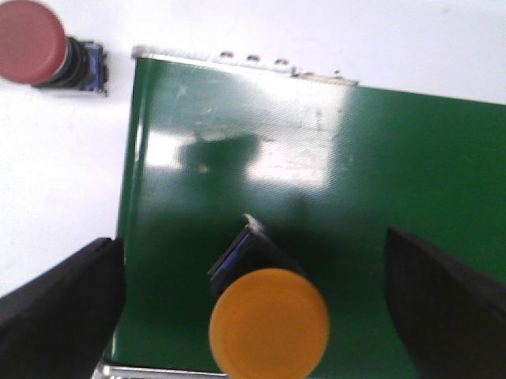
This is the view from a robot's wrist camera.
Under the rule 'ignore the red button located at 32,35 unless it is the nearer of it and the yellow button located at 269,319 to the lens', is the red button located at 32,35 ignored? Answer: Yes.
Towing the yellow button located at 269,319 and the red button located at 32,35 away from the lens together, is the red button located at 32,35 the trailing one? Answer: No.
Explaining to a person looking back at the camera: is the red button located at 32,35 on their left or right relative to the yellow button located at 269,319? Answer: Right.
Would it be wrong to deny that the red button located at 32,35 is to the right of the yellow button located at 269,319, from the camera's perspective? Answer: No.
